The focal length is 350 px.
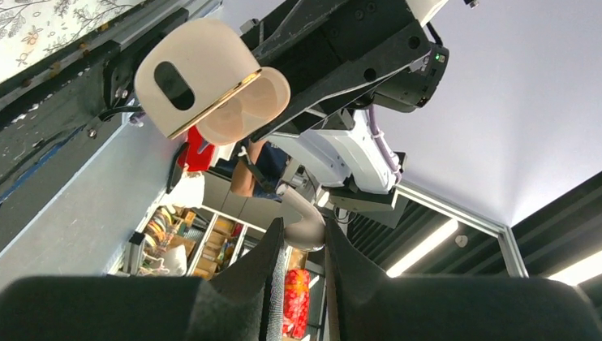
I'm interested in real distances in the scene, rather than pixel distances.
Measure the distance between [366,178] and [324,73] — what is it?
297 mm

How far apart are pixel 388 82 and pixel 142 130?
40.6cm

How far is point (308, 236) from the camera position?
14.2cm

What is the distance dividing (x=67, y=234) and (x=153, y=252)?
10.216ft

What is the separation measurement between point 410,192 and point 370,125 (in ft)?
1.82

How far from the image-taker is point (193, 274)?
12.841ft

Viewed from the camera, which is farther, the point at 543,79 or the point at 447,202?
the point at 447,202

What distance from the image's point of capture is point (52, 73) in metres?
0.30

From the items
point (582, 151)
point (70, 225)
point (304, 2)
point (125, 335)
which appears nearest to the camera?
point (125, 335)

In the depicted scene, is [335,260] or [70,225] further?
[70,225]

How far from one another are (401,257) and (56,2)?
152.39 inches

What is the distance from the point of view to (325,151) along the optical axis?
516 mm

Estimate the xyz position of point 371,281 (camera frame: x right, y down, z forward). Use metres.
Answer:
(0.016, 0.025, 0.078)

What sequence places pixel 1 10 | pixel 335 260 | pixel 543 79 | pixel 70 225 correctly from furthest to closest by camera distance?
pixel 543 79 > pixel 70 225 > pixel 1 10 > pixel 335 260

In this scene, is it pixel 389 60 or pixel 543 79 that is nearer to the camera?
pixel 389 60

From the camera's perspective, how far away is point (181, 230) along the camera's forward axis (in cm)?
410.9

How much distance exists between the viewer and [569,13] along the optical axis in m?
0.59

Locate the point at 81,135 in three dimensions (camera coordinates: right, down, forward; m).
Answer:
(-0.226, -0.035, 0.364)

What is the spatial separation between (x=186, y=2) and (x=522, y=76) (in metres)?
0.64

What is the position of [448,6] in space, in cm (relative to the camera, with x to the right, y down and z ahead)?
(26.5, -29.5, 62.0)

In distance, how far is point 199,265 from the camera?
4.01 metres

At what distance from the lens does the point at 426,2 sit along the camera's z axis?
21.6 centimetres

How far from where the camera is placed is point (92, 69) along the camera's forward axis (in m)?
0.34
